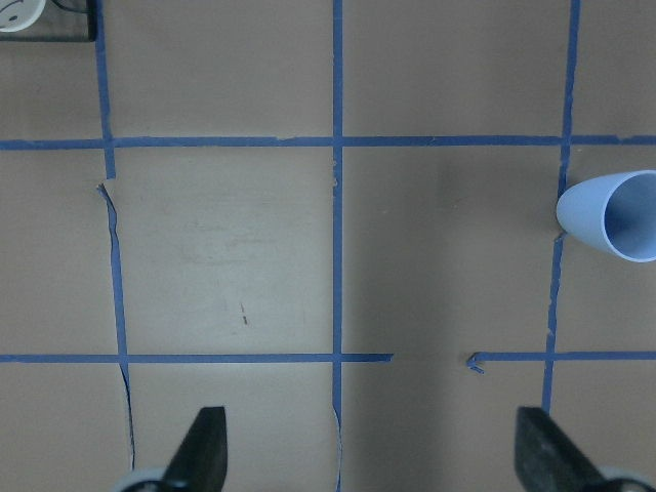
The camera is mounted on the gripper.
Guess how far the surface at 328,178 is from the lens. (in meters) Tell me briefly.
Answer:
0.500 m from the camera.
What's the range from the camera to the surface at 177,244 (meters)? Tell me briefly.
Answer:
Maybe 0.509 m.
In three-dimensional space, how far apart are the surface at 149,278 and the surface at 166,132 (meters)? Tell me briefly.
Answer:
Roughly 0.157 m.
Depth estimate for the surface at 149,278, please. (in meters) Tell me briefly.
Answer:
The surface at 149,278 sits about 0.515 m away.
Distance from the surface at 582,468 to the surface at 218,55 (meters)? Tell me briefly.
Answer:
My estimate is 0.475 m.
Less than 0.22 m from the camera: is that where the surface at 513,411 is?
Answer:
no
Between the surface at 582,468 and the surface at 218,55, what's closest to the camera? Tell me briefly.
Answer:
Going with the surface at 582,468.
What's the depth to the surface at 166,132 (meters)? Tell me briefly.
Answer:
0.491 m from the camera.
